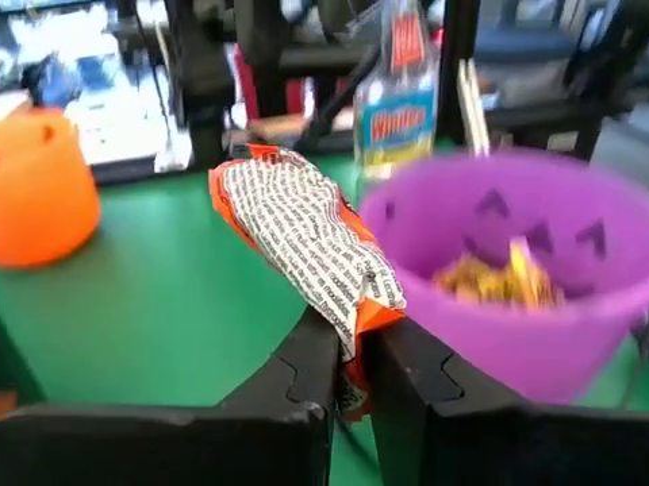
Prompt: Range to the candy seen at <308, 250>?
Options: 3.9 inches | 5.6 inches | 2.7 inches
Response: 3.9 inches

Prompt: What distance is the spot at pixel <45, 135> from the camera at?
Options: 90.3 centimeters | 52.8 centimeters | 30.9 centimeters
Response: 52.8 centimeters

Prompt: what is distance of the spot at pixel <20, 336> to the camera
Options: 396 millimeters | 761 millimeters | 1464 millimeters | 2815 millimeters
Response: 396 millimeters

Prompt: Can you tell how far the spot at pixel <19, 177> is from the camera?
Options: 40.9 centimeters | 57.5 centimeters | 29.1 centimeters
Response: 40.9 centimeters

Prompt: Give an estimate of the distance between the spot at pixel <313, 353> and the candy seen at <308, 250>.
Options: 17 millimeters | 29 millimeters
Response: 29 millimeters

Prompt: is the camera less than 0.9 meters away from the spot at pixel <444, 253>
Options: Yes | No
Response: Yes

